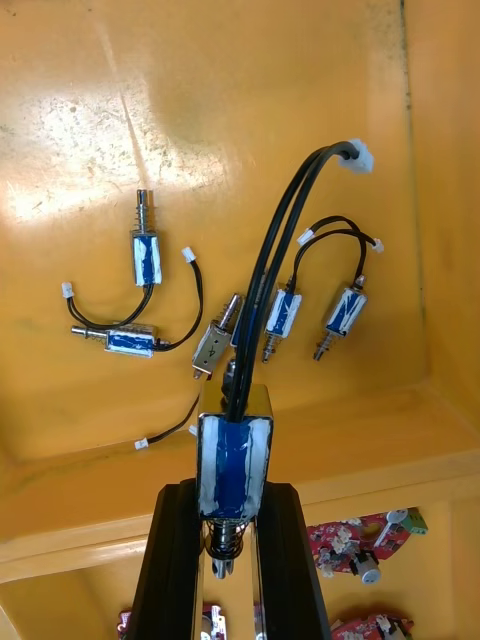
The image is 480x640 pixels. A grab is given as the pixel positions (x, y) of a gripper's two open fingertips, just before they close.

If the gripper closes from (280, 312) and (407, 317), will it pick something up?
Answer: No

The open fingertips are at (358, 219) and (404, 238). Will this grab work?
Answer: No

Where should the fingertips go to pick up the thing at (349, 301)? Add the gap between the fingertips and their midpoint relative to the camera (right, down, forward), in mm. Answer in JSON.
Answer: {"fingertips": [[312, 301], [366, 322]], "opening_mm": 38, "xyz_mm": [68, 1, 246]}

